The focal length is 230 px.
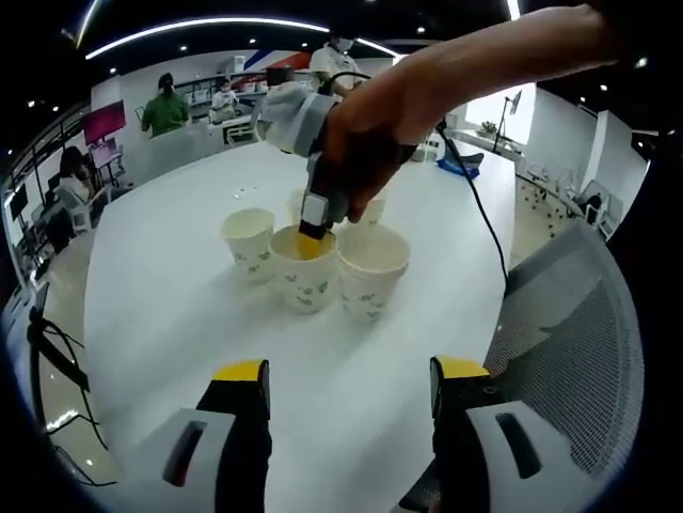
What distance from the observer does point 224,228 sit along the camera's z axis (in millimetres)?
262

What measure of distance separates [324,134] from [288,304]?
19.5 centimetres

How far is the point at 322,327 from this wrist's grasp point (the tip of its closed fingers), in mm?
133

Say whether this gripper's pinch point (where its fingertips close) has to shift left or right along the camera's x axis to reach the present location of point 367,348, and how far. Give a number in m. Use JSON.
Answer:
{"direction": "right", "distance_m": 0.024}

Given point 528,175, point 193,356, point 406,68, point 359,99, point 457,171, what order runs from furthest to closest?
point 528,175 → point 457,171 → point 193,356 → point 359,99 → point 406,68

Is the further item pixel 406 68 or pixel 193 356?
pixel 193 356

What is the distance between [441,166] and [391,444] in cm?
90.0

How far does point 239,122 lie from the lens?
6.838 feet

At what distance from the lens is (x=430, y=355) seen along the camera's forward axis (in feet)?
0.752

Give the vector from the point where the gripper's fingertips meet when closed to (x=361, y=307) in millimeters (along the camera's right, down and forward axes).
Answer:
(17, 1, 117)

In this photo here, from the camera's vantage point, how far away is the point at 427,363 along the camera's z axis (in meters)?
0.221

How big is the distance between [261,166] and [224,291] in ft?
1.851

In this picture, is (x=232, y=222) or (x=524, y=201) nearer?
(x=232, y=222)

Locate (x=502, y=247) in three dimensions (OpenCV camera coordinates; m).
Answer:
(0.330, -0.025, 0.406)

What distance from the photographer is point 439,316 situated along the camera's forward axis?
27.2 cm

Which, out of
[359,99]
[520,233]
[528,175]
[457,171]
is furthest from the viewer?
[528,175]

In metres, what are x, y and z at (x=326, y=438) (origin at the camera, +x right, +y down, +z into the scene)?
(-0.020, 0.161, 0.157)

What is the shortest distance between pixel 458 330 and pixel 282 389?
21.8cm

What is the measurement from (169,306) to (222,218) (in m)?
0.235

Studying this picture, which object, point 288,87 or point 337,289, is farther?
point 337,289

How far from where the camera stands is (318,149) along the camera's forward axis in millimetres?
191

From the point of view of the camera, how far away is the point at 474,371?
0.275ft

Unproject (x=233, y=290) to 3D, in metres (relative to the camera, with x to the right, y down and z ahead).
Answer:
(-0.158, 0.043, 0.283)

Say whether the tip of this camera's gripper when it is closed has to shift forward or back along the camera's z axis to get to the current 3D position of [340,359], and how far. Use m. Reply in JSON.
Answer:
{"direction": "forward", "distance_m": 0.099}

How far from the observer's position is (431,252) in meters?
0.373

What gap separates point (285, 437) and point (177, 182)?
0.842 metres

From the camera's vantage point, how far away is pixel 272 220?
0.921 ft
